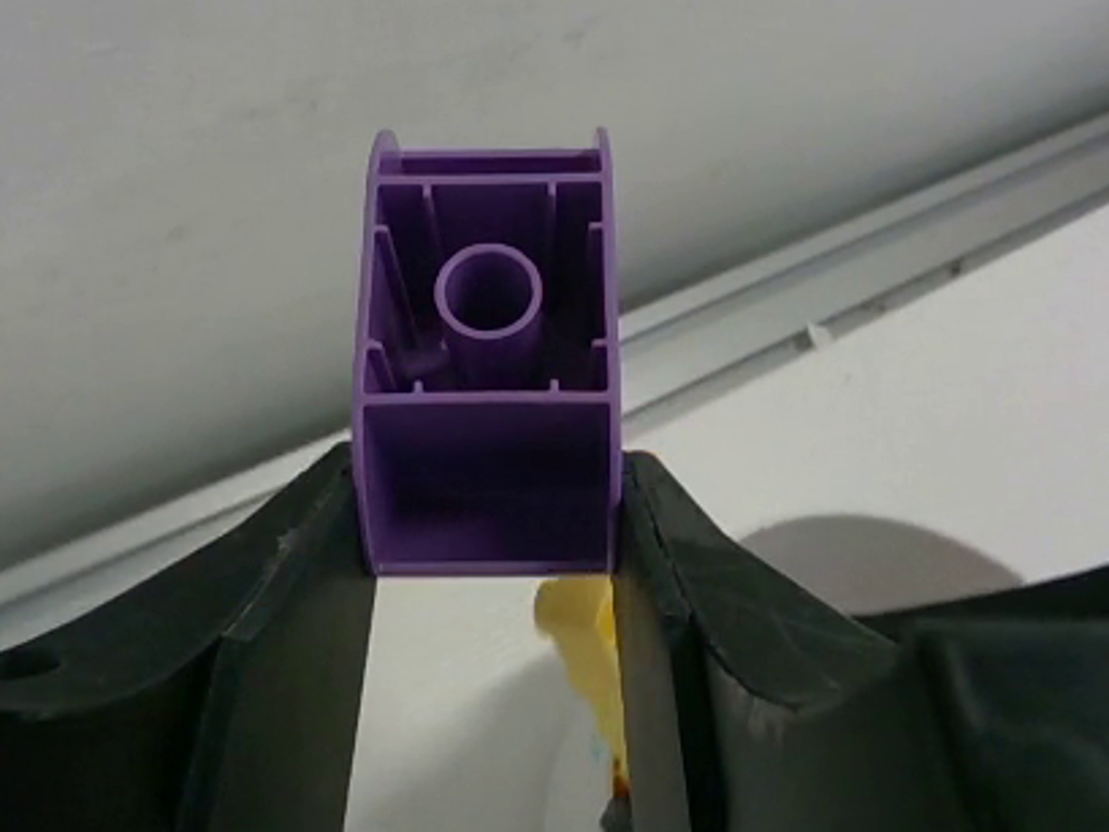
Work out how long the purple plastic brick is. Give it in inches. Probably 2.2 inches.
For a 0.7 inches opening, is the purple plastic brick narrow enough? No
Estimate the camera's range to the purple plastic brick. Give it in inches. It's 4.8 inches away.
